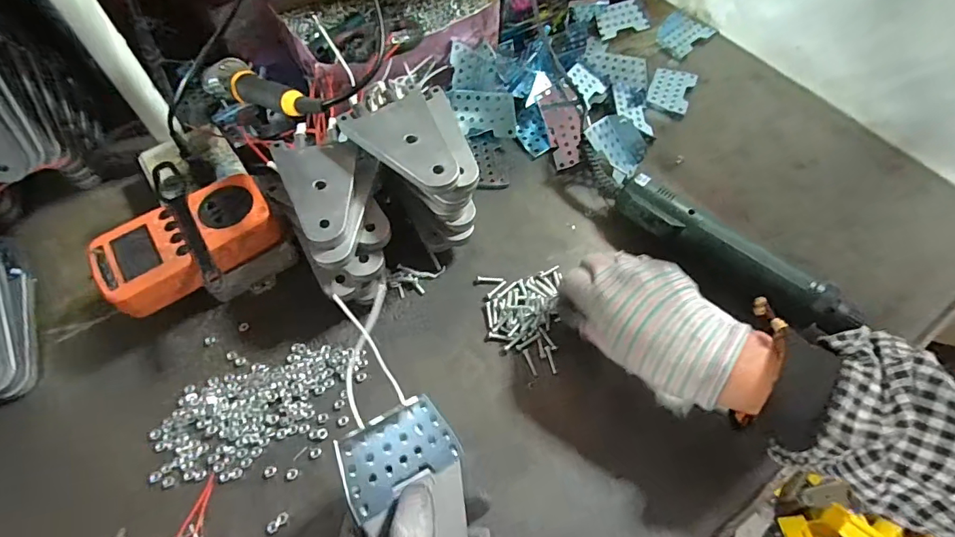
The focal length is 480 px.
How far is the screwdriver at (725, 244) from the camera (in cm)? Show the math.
Opposite edges: (620, 188), (853, 328)
Actual size parallel to the image plane ≈ 23.1 cm
Apparent size = sqrt((853 - 620)^2 + (328 - 188)^2) = 272 px
Depth = focal length * actual size / apparent size = 480 * 23.1 / 272 = 40.8 cm
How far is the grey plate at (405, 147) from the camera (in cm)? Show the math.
Opposite edges: (392, 102), (438, 192)
Actual size parallel to the image plane ≈ 7.4 cm
Apparent size = sqrt((438 - 392)^2 + (192 - 102)^2) = 101 px
Depth = focal length * actual size / apparent size = 480 * 7.4 / 101 = 35.2 cm
